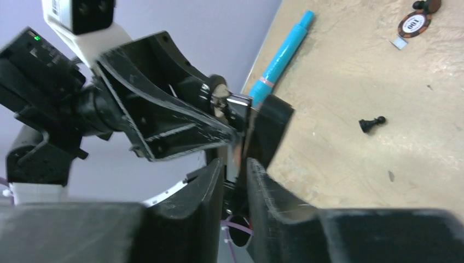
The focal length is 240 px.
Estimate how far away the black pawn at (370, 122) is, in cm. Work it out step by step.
True span ≈ 3.3 cm
Endpoints: (361, 127), (383, 116)
Span in the image = sqrt((383 - 361)^2 + (127 - 116)^2) = 25 px
Depth = focal length * true span / span in the image = 240 * 3.3 / 25 = 31.7 cm
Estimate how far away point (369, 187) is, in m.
0.332
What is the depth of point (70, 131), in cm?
26.5
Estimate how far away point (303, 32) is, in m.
0.499
